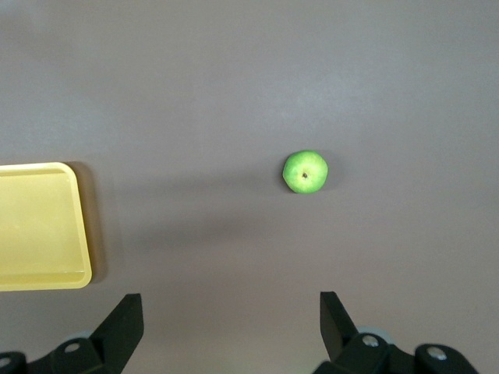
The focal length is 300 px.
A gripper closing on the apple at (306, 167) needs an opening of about 7.6 cm.
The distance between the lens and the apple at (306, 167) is 51.4 cm.
